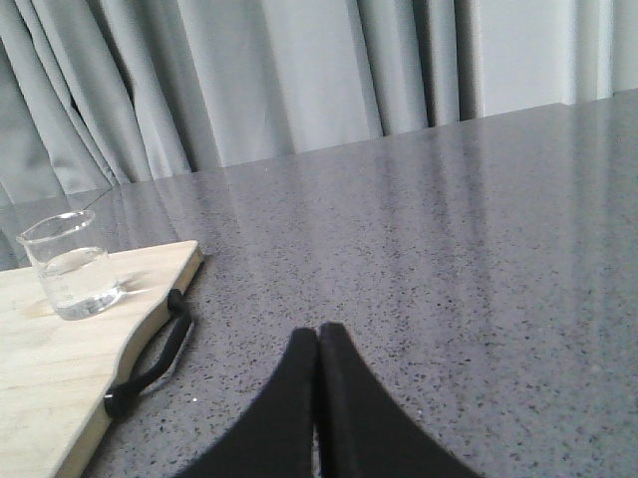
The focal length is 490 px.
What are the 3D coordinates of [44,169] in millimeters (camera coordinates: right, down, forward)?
(-425, -89, 751)

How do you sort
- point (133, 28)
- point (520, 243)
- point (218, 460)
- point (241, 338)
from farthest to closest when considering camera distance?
point (133, 28) > point (520, 243) > point (241, 338) > point (218, 460)

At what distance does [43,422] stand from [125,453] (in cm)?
4.2

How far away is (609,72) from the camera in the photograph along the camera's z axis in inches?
26.43

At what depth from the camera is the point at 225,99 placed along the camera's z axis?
697mm

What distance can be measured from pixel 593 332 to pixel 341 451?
0.728 feet

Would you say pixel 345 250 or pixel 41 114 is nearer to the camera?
pixel 345 250

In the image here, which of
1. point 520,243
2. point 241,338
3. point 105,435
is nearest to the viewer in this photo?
point 105,435

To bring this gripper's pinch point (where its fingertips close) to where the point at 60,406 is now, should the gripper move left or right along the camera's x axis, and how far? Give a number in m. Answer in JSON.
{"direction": "left", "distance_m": 0.128}

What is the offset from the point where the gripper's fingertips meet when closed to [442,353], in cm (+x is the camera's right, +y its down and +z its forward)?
(6.1, 3.2, 13.4)

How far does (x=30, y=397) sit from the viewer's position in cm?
25.2

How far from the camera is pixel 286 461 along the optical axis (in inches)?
2.54

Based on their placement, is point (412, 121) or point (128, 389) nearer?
point (128, 389)

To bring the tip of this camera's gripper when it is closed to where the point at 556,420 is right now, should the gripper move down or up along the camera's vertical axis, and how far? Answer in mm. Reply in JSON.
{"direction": "down", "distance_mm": 47}

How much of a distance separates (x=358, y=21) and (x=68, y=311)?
522mm

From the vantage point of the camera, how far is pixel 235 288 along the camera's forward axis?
1.187 feet

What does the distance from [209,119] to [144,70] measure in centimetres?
10.8

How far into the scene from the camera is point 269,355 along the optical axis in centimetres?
27.8

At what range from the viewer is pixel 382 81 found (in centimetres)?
69.9

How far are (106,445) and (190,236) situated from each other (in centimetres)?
26.6

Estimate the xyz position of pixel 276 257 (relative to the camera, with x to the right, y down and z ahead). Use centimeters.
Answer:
(-3.8, 2.4, 39.9)

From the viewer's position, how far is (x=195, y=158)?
29.46 inches

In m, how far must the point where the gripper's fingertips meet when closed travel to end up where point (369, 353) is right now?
0.151

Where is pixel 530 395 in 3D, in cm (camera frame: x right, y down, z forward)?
(9.1, 7.3, 21.5)

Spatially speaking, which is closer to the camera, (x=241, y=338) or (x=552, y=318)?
(x=552, y=318)

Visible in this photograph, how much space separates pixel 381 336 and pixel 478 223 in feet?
0.518

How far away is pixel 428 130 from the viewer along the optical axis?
0.701 metres
